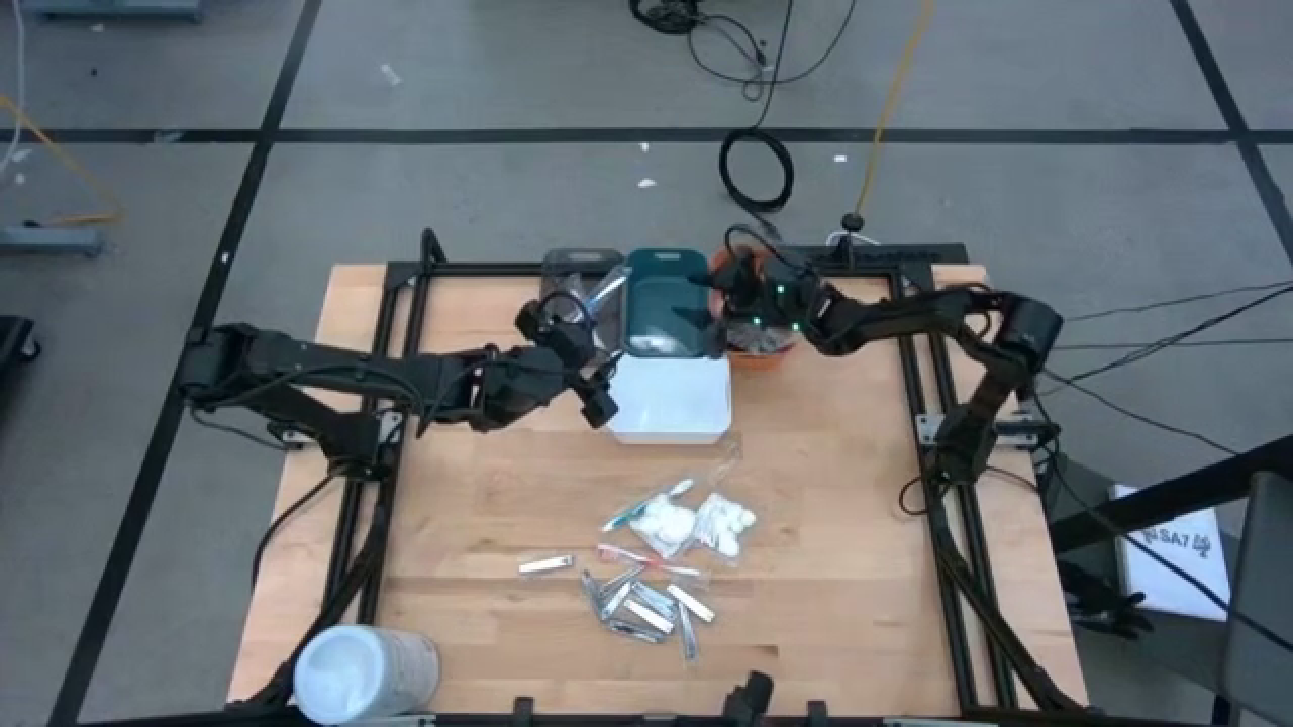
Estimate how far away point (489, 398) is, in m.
0.718
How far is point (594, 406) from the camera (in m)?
0.802
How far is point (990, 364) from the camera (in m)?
0.713
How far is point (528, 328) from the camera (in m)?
0.829
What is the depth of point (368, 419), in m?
0.917
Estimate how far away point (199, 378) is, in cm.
67.3
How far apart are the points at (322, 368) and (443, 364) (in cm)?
12.3
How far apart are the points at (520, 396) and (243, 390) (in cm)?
29.1
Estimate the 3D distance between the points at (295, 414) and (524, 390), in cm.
33.2
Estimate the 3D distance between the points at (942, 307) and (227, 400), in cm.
78.7
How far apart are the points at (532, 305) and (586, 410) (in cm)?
15.0
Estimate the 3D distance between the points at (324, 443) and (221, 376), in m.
0.219
